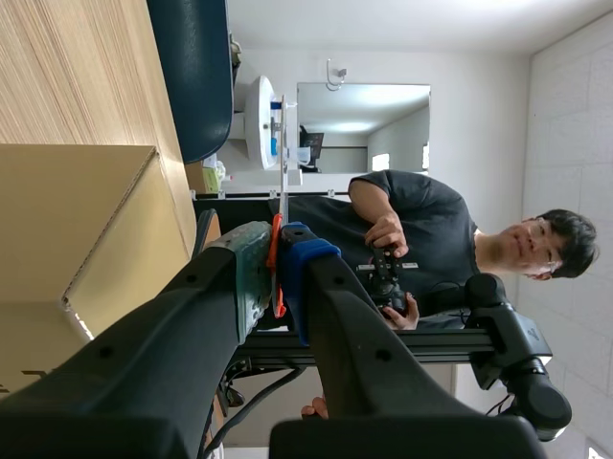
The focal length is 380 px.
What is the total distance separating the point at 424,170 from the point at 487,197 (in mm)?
473

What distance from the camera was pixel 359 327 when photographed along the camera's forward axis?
74 millimetres

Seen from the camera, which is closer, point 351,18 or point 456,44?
point 351,18

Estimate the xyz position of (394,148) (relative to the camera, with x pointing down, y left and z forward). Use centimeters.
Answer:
(-63.0, -65.4, 299.6)

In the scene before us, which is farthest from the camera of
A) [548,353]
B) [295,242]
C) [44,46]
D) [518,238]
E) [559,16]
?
[559,16]

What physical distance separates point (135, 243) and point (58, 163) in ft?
0.182

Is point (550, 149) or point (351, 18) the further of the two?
point (550, 149)

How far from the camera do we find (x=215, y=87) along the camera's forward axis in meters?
0.557

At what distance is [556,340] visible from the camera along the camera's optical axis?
2.273 metres

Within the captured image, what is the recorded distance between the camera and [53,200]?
0.492 ft

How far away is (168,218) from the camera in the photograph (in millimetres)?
197

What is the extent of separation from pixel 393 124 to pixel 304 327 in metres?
3.082

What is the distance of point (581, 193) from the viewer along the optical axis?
6.783 feet

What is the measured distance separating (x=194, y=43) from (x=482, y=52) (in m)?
2.508

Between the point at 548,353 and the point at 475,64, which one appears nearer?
the point at 548,353

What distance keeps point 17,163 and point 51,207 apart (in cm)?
4.4

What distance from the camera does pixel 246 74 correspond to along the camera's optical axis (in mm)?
2510

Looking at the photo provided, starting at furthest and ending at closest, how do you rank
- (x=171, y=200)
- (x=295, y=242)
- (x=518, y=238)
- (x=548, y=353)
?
1. (x=518, y=238)
2. (x=548, y=353)
3. (x=171, y=200)
4. (x=295, y=242)

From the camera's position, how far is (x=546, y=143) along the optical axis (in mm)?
2336

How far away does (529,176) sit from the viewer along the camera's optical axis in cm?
250.3

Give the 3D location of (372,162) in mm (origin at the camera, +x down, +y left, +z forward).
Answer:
(-513, -470, 2948)

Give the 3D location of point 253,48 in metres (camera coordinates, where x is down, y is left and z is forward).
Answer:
(-1.195, 0.392, 2.482)

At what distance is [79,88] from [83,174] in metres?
0.174
